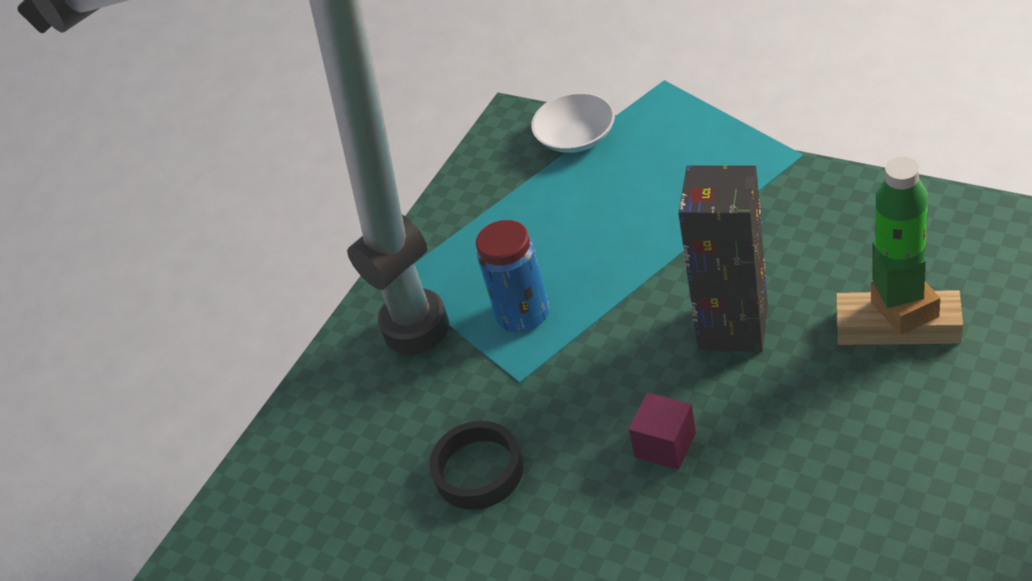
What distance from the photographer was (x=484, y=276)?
1441 mm

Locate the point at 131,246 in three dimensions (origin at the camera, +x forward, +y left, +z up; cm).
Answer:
(268.5, 77.1, 8.8)

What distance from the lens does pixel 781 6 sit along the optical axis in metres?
2.805

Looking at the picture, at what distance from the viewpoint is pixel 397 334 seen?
1479mm

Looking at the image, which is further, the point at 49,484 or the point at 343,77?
the point at 49,484

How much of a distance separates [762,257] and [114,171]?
6.107ft

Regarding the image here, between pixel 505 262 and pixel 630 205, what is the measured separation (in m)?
0.250

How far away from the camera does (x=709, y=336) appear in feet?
4.623

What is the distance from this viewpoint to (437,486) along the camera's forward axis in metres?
1.354

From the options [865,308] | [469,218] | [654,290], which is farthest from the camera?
[469,218]

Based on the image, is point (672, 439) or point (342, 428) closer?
point (672, 439)

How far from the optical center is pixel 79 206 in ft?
9.201

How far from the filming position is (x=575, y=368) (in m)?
1.446

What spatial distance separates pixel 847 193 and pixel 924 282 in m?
0.243

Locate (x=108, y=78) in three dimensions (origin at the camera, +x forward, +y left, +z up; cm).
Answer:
(310.3, 94.3, 49.0)

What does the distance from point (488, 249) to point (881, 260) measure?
1.312 feet

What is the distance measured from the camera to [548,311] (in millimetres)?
1496
